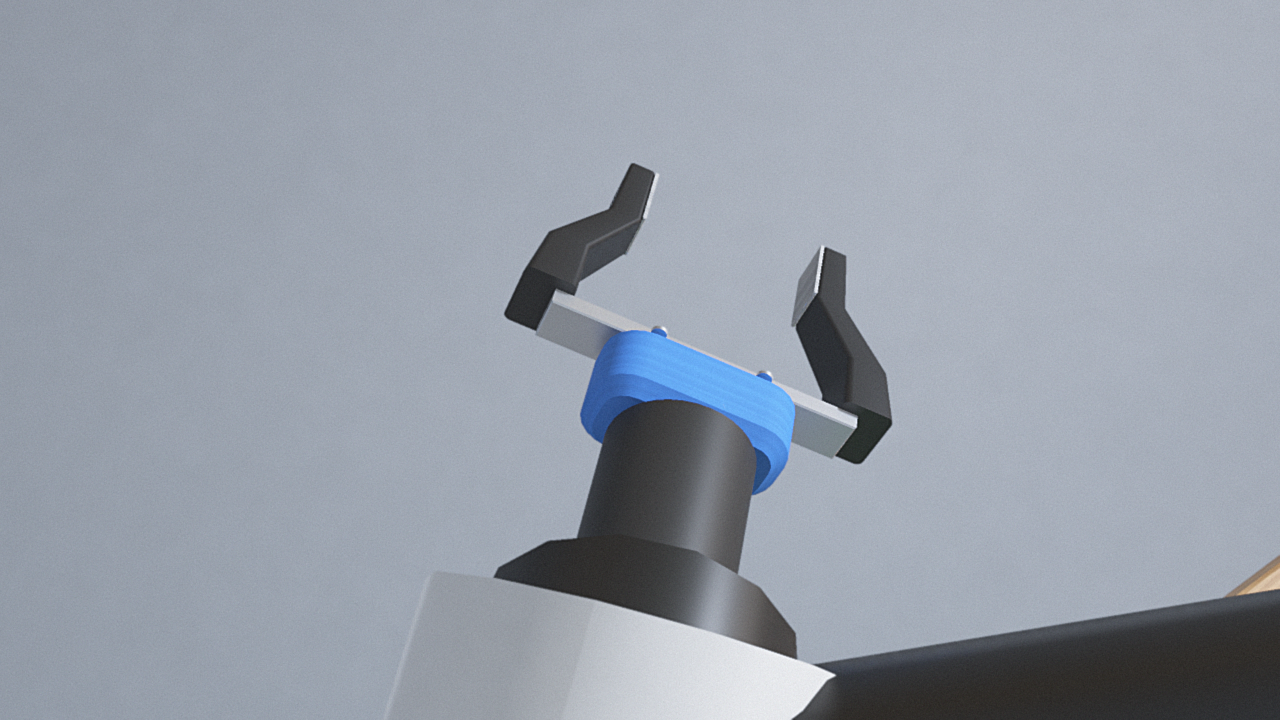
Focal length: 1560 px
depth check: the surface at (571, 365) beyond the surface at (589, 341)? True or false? True.
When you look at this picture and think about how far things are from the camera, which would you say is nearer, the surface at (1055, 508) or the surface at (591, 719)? The surface at (591, 719).
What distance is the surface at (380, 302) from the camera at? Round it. 1.7 m.
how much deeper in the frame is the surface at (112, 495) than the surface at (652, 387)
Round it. 1.2 m.
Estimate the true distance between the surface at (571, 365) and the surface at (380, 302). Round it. 0.2 m.
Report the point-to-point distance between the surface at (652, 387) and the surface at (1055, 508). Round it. 1.3 m.
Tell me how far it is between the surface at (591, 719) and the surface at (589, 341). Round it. 0.2 m.
